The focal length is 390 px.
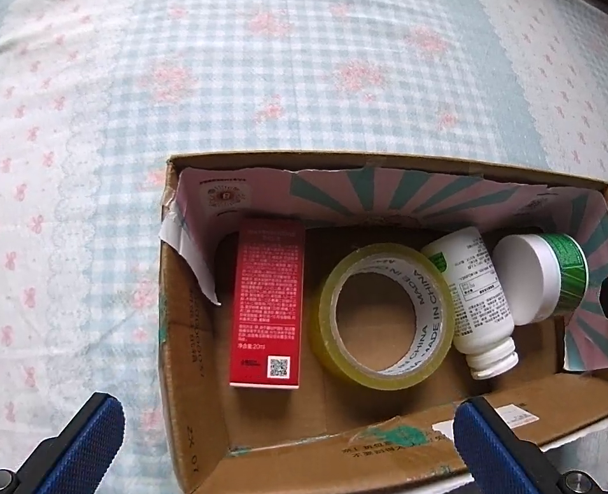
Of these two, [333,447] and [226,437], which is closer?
[333,447]

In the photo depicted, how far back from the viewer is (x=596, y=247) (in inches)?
9.95

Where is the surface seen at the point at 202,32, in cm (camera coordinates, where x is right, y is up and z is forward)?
(-9.7, 21.6, 34.0)

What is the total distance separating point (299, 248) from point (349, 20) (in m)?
0.28

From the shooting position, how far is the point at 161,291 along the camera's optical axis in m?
0.17

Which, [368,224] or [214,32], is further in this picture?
[214,32]

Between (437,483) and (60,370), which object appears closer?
(437,483)

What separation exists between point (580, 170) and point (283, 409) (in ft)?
1.31

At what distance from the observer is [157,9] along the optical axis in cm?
34.4

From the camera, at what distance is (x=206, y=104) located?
12.39 inches

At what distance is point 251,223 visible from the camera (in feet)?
0.81

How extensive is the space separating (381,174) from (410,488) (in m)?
0.17

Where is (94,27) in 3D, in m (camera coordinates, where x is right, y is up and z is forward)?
(-0.219, 0.243, 0.329)

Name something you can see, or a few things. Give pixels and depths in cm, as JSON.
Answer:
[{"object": "red carton", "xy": [268, 311], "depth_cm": 23.2}, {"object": "open cardboard box", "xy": [316, 470], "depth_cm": 18.0}, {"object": "white lid", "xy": [545, 279], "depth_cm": 23.9}, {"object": "white pill bottle", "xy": [475, 298], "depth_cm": 25.1}]

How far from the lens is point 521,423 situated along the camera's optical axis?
0.658 feet

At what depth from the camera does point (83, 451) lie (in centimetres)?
7.9

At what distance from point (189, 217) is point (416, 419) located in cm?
19.2

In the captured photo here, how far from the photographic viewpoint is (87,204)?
0.913 ft
